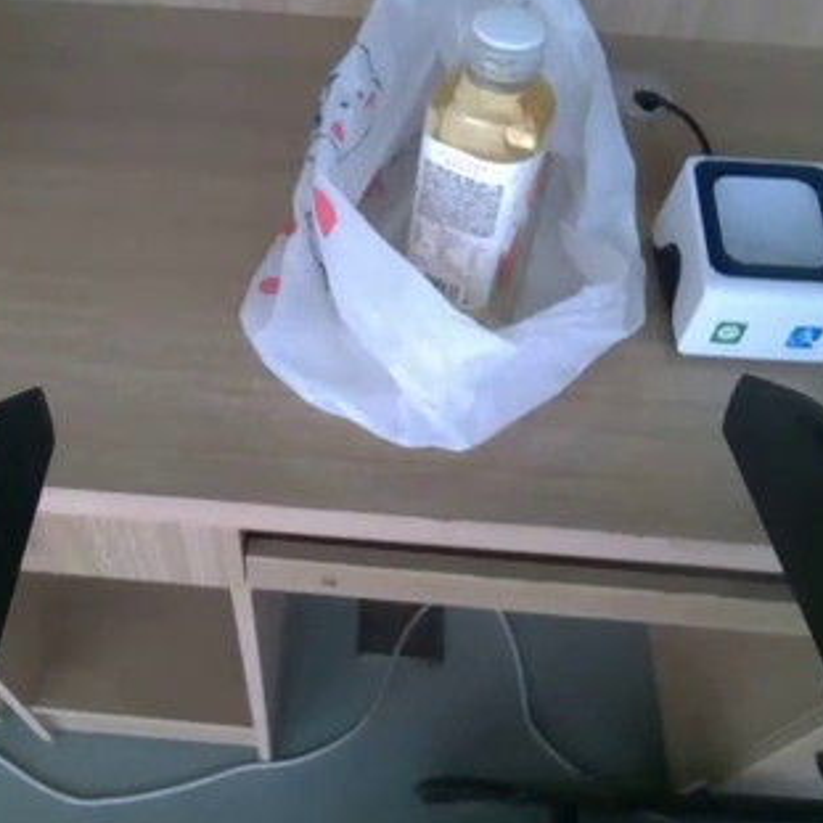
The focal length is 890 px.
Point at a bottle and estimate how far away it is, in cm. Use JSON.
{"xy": [496, 101], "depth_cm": 41.6}
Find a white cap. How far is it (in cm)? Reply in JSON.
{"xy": [506, 27], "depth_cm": 40.3}
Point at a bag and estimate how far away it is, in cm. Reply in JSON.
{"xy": [385, 355], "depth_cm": 43.5}
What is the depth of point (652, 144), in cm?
62.4
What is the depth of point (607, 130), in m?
0.526
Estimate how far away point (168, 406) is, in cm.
48.9
